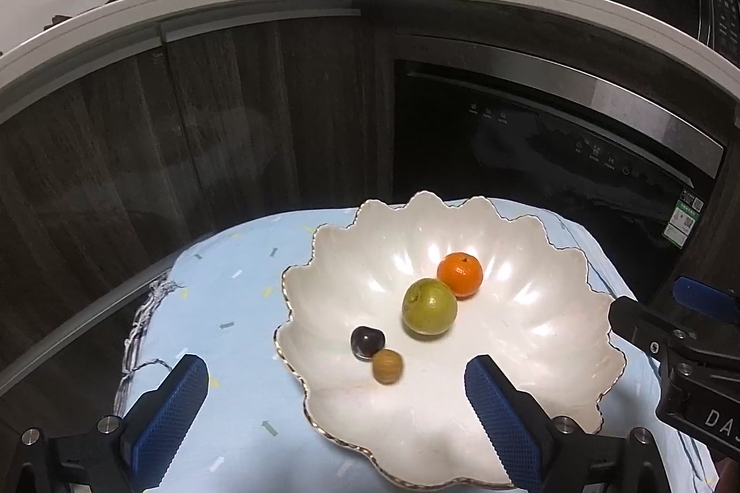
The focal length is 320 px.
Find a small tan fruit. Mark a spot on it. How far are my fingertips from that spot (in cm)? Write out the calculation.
Where the fingertips would meet: at (332, 352), depth ≈ 13.1 cm
Small tan fruit: at (387, 368), depth ≈ 22.9 cm
Ahead = object depth - fingertip depth = 22.9 - 13.1 = 9.8 cm
Right of the fingertips ≈ 4.0 cm
Down from the fingertips ≈ 3.9 cm
Total distance = √(ahead² + right² + down²) = √(9.8² + 4.0² + 3.9²) = 11.3 cm
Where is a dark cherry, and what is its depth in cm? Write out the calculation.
Position in the image: (368, 342)
Edge pixels: (362, 360), (371, 327)
Size in pixels = √((371 - 362)² + (360 - 327)²) = 34 px
Real size ≈ 2.8 cm
Depth = focal length · real size / size in pixels = 320 · 2.8 / 34 = 26.4 cm
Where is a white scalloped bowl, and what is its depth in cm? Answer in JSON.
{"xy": [538, 356], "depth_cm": 23.9}
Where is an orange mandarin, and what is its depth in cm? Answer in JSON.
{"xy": [460, 273], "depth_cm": 28.4}
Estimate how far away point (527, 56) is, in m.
0.33
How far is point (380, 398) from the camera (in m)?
0.23
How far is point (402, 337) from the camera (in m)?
0.28
